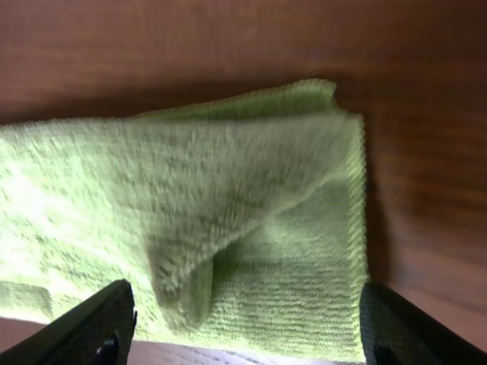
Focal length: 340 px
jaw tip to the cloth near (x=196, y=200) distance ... 3.6 centimetres
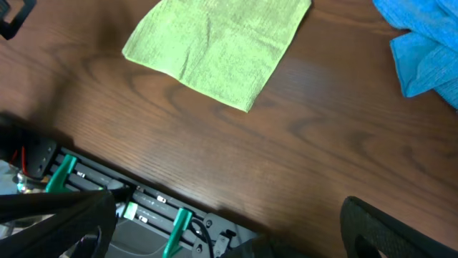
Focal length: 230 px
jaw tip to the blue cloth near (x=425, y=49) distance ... 44.2 centimetres
